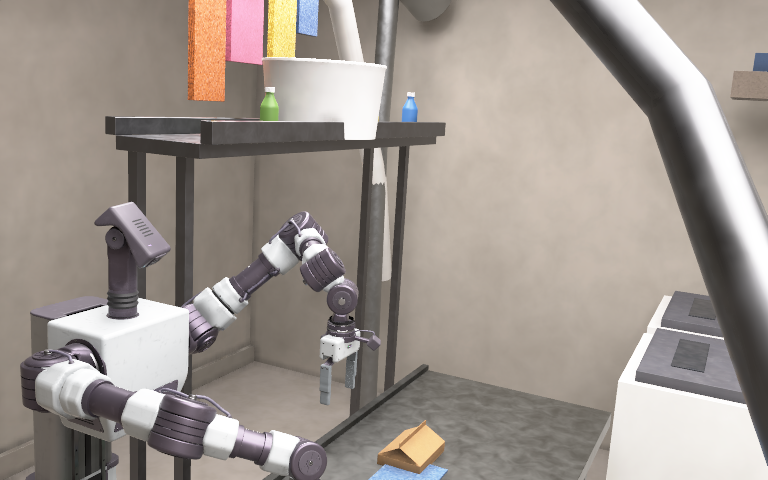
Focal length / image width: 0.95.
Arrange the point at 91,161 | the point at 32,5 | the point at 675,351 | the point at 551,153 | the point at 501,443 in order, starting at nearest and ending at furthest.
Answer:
the point at 501,443 < the point at 675,351 < the point at 32,5 < the point at 91,161 < the point at 551,153

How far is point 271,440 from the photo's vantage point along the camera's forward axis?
131.0cm

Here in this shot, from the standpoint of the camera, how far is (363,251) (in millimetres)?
3462

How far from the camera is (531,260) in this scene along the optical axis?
4.130 m

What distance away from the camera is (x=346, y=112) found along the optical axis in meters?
2.472

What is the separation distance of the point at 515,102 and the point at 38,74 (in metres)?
2.408

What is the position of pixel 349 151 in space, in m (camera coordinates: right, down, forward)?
(-0.215, -0.551, 4.557)

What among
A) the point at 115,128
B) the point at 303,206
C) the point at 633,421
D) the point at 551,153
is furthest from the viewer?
the point at 303,206

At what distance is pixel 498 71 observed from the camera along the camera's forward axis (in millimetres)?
4064

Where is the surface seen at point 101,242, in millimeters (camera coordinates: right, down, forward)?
(-1470, 13, 3810)

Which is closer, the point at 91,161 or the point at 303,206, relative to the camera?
the point at 91,161

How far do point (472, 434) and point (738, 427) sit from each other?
88.5 centimetres

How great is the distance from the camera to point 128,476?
351.2 centimetres

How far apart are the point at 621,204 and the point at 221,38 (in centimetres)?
226.6

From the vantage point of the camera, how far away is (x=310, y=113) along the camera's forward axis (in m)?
2.451

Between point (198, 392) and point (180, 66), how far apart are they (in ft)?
6.451

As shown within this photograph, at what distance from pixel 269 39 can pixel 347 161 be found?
165.6 centimetres

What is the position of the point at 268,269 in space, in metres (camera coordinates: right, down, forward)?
(-0.285, 0.073, 1.809)

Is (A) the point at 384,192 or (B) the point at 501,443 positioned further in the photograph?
(A) the point at 384,192

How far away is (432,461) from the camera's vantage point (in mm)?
2049

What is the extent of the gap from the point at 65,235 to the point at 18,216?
0.930 ft

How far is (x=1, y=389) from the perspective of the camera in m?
3.396

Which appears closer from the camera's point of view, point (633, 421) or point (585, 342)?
point (633, 421)
